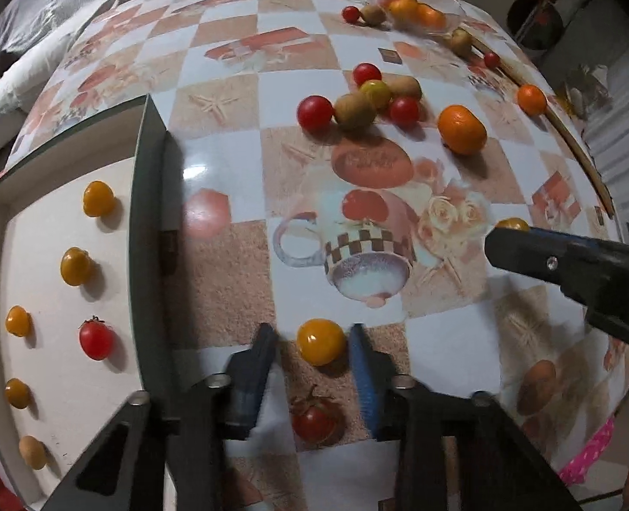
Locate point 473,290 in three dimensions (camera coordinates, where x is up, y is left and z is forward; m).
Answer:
(-0.021, -0.097, 0.142)

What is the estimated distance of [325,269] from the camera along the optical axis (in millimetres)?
137

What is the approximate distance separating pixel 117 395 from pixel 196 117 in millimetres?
183

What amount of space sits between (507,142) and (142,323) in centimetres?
29.5

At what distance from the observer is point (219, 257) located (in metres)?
0.134

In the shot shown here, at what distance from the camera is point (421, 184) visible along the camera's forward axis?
6.14 inches

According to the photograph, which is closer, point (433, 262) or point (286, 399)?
point (286, 399)

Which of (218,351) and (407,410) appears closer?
(407,410)

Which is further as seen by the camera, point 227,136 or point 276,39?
point 276,39

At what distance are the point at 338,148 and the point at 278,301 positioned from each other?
0.325 feet

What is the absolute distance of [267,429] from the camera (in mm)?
114

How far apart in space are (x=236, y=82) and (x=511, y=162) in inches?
9.19

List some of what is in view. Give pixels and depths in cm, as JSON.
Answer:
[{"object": "yellow cherry tomato", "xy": [321, 341], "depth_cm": 11.2}, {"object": "grey tray", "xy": [147, 208], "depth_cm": 11.7}, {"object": "red tomato", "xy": [316, 417], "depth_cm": 10.2}]

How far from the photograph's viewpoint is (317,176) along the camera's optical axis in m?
0.150

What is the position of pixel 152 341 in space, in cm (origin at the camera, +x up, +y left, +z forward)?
(-3.8, 7.3, 9.9)

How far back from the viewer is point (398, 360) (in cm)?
12.8

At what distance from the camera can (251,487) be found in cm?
10.2

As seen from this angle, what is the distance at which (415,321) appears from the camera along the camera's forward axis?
134mm
